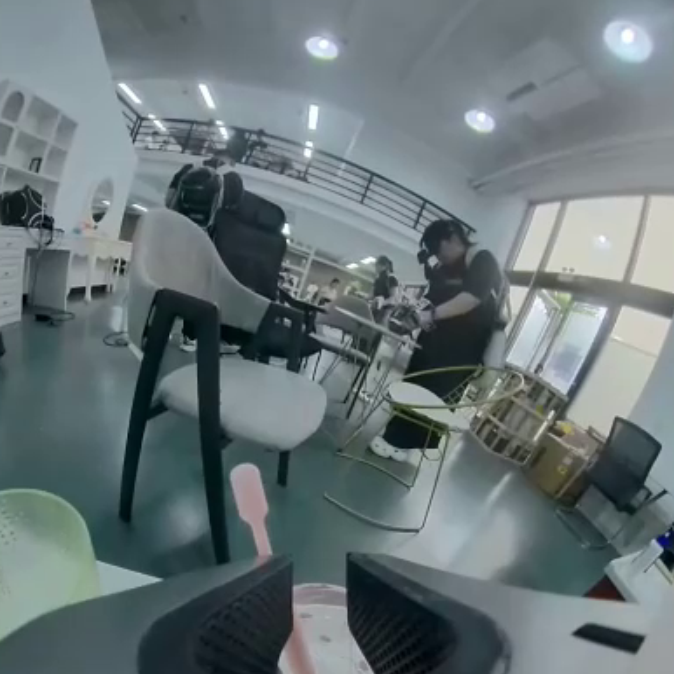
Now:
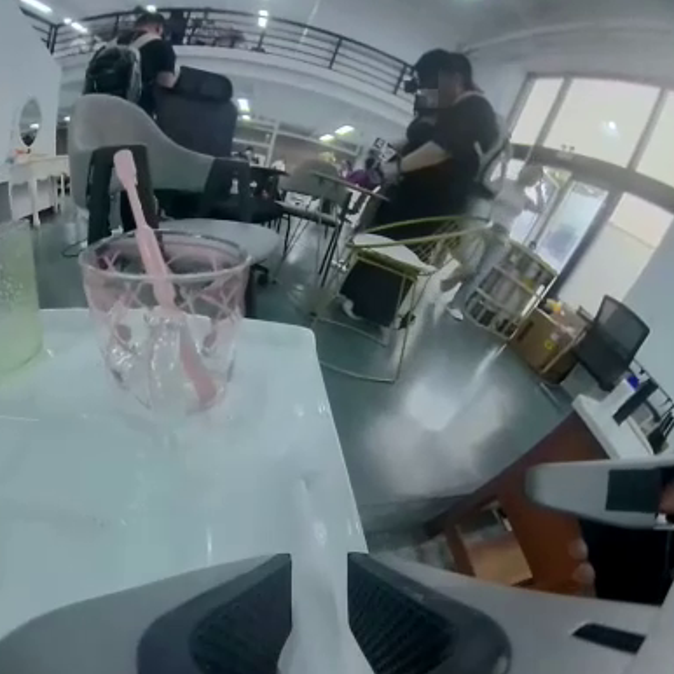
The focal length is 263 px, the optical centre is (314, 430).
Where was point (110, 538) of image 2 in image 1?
out of view
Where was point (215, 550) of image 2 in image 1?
out of view
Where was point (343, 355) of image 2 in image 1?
[372, 501]
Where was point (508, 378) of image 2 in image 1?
[526, 509]
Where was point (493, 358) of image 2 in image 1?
[507, 486]
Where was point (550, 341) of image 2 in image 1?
[564, 465]
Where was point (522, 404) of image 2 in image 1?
[542, 538]
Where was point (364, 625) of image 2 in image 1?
on the gripper
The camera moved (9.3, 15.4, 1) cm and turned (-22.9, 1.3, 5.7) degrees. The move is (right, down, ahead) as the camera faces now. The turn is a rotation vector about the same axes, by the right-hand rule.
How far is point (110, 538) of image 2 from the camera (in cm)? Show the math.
Same point in image 1: out of view, so can't triangulate
Depth by eye ≈ 10.1 cm
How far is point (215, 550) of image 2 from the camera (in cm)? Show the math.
Same point in image 1: out of view, so can't triangulate
Depth by eye ≈ 11.2 cm
